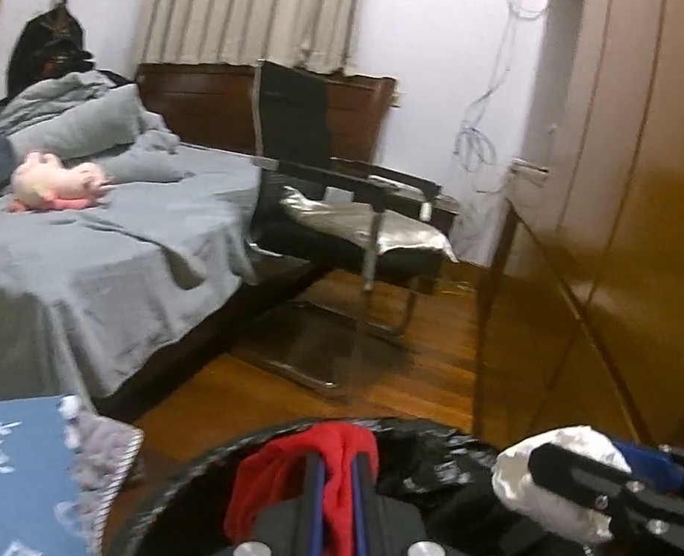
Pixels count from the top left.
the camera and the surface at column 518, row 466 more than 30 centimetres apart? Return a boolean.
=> false
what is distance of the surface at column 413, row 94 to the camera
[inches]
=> 94.9 inches
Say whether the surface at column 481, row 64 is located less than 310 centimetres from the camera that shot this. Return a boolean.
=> true
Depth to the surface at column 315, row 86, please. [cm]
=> 149.5 centimetres
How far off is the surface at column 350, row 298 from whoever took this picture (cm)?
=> 206.1 centimetres
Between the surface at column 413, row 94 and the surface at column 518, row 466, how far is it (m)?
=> 2.524 metres
